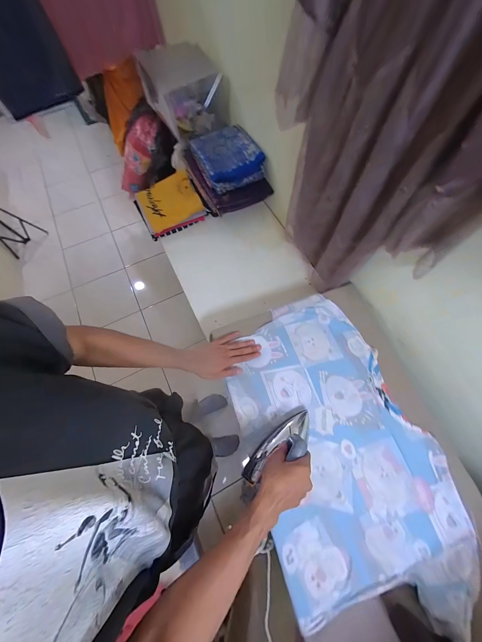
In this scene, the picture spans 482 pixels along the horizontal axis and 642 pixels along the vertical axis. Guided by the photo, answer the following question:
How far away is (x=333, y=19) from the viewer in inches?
14.73

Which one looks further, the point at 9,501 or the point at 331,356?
the point at 331,356

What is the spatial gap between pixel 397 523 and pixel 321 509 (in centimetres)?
16.8

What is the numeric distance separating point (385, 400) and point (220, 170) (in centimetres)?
93.2

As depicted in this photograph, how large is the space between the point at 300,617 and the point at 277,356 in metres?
0.51

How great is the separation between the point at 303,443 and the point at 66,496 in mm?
406

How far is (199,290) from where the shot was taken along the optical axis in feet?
3.02

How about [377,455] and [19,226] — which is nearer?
[377,455]

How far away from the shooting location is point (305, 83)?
0.47 m

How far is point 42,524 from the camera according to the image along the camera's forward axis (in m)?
0.18

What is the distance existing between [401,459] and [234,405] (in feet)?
1.36

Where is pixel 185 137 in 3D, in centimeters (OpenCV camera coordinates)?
(-25.1, -82.7, 96.6)

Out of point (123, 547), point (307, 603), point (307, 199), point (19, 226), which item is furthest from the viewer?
point (19, 226)

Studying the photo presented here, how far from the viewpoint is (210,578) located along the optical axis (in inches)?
12.56

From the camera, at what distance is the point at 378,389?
0.61 metres

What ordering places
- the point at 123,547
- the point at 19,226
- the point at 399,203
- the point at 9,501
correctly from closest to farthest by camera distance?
1. the point at 9,501
2. the point at 123,547
3. the point at 399,203
4. the point at 19,226

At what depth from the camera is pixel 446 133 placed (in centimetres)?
32.0

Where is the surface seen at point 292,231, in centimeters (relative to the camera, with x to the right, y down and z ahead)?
(19.3, -34.6, 84.0)

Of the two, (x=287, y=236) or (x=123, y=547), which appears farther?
(x=287, y=236)

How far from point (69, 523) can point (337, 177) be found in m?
0.73

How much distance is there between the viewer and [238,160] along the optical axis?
818mm

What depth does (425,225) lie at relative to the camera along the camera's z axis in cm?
39.9

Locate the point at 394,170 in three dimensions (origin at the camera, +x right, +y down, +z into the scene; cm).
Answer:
(29.9, -29.6, 43.0)
